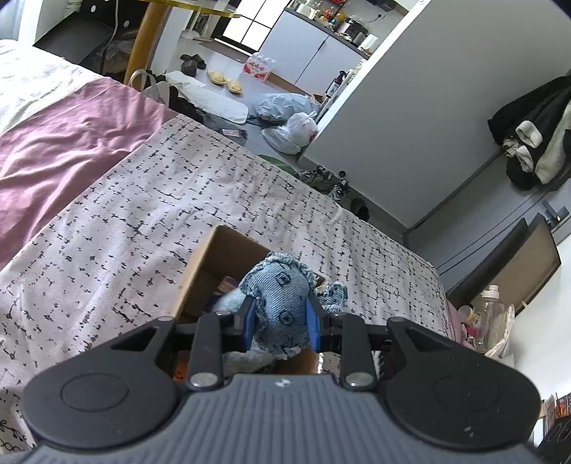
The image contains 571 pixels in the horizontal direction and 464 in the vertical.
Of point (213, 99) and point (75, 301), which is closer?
point (75, 301)

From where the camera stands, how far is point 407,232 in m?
1.684

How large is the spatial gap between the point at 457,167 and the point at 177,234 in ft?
5.190

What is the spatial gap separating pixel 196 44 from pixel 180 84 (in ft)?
3.877

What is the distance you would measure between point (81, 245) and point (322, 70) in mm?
2441

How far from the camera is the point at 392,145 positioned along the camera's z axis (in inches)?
52.39

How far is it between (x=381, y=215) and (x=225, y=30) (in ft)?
8.519

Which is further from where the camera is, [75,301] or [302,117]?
[302,117]

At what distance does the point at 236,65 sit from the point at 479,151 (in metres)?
2.118

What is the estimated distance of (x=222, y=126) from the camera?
4.437 ft

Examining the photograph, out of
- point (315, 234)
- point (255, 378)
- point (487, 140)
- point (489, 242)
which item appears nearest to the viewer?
point (255, 378)

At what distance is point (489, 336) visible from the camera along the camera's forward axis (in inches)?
24.65

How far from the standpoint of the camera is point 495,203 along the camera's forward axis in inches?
42.19

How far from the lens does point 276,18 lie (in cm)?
208.2

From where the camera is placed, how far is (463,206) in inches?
51.38

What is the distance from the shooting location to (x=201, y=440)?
3.9cm

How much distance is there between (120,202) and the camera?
337 millimetres

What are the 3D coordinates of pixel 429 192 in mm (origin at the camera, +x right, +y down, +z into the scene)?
(925, -294, 1474)

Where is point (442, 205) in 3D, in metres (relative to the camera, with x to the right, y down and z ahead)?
(1.032, -0.218, 1.482)

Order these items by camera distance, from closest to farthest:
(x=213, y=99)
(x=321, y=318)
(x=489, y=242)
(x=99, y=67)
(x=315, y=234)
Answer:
1. (x=321, y=318)
2. (x=315, y=234)
3. (x=99, y=67)
4. (x=489, y=242)
5. (x=213, y=99)

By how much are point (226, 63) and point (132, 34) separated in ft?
4.450

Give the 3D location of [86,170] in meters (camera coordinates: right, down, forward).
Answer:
(-0.312, -0.111, 0.330)

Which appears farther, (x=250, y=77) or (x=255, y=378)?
(x=250, y=77)
